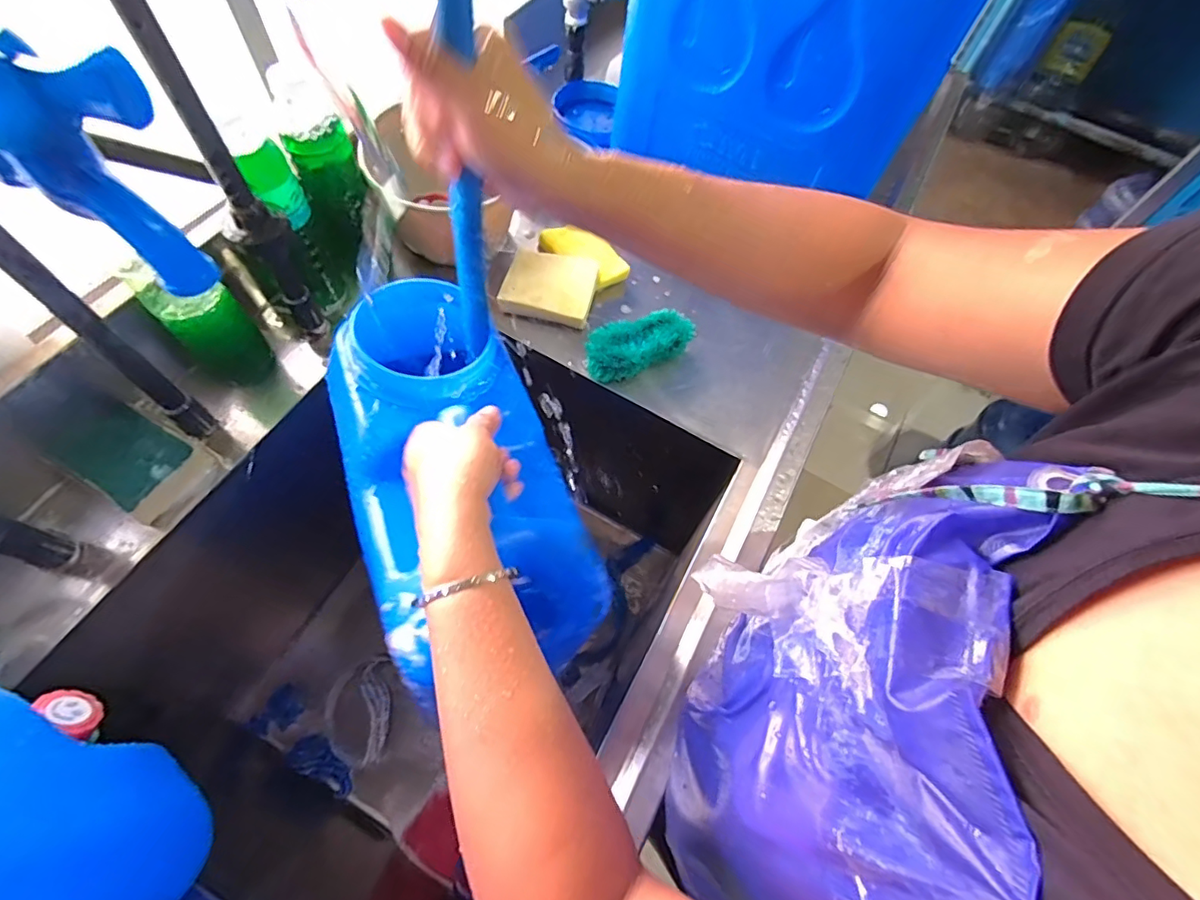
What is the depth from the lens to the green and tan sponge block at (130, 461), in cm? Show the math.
Edge pixels: (72, 422), (184, 503)
Real size across the line of sight ~ 12.8 cm
Apparent size = sqrt((184 - 72)**2 + (503 - 422)**2) = 138 px
Focal length ~ 540 px
Distance = focal length * real size / apparent size = 540 * 12.8 / 138 = 50.1 cm
